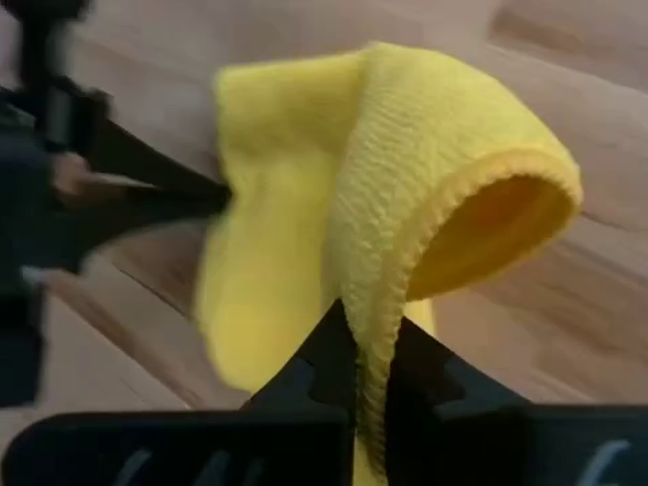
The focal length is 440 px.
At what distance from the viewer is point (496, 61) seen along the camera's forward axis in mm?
173

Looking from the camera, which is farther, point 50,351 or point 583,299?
point 50,351

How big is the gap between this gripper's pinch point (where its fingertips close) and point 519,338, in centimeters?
9.5

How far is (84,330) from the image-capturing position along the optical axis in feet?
0.921

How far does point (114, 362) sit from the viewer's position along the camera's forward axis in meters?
0.270

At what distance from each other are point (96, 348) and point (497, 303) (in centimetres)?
23.9

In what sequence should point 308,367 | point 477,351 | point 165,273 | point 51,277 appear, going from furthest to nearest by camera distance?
point 51,277
point 165,273
point 477,351
point 308,367

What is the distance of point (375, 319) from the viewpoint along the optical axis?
0.269 ft

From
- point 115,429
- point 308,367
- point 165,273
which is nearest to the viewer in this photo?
point 115,429

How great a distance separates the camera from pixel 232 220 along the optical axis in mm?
215

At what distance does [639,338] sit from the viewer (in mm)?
157

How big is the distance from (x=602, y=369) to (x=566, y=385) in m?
0.014

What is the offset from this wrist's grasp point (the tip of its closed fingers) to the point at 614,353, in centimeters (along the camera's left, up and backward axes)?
(-9.6, -2.1, -5.2)

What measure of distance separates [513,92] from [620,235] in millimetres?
66

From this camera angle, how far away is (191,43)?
0.773 feet

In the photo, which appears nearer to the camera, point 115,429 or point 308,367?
point 115,429

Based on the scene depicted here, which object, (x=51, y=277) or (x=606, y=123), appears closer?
(x=606, y=123)

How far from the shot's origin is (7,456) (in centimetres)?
3.7

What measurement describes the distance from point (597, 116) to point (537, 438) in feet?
0.528

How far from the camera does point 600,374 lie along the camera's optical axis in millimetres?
163

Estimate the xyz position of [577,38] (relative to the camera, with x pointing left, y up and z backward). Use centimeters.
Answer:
(-9.3, 7.5, -16.1)

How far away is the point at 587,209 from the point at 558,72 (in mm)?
53

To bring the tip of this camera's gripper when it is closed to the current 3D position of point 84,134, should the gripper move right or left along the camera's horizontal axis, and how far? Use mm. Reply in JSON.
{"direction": "left", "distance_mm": 110}

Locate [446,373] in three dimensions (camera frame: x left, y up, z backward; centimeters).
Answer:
(-1.9, -2.0, -6.8)

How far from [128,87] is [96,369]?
6.89 inches

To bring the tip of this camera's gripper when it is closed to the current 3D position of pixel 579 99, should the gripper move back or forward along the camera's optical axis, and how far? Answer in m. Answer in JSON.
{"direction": "forward", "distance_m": 0.053}

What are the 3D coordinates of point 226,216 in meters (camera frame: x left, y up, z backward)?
(0.049, 0.013, -0.220)
